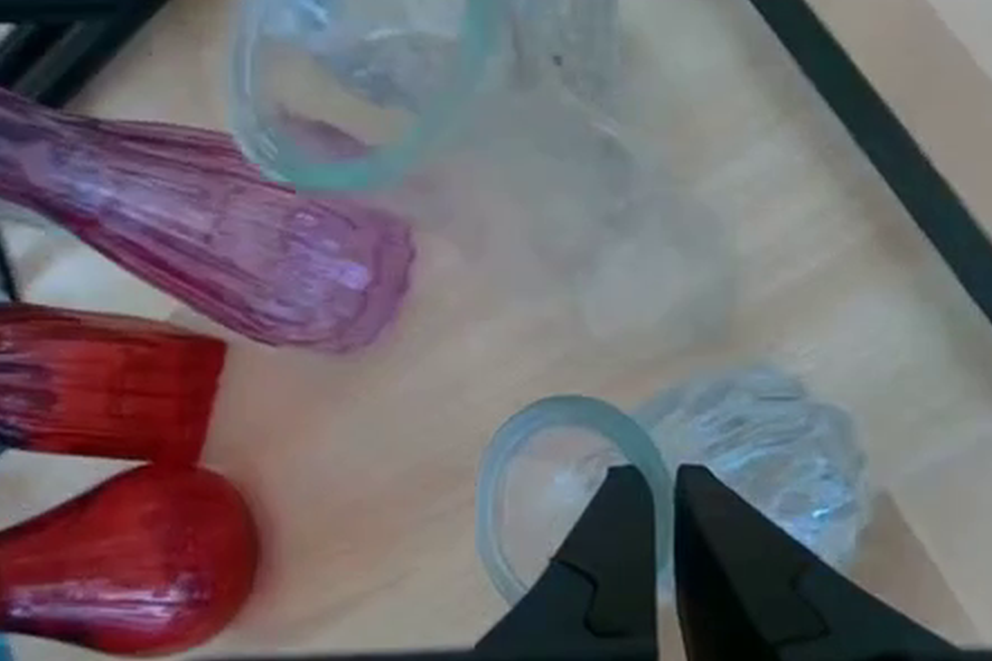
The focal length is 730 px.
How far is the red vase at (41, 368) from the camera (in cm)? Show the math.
Actual size ≈ 4.9 cm
Edge pixels: (32, 449), (48, 307)
Apparent size = √((48 − 32)² + (449 − 307)²) = 143 px
Distance = focal length × actual size ÷ apparent size = 730 × 4.9 ÷ 143 = 25.0 cm
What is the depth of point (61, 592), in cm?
22.4
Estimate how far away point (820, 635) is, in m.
0.060
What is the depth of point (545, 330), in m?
0.246
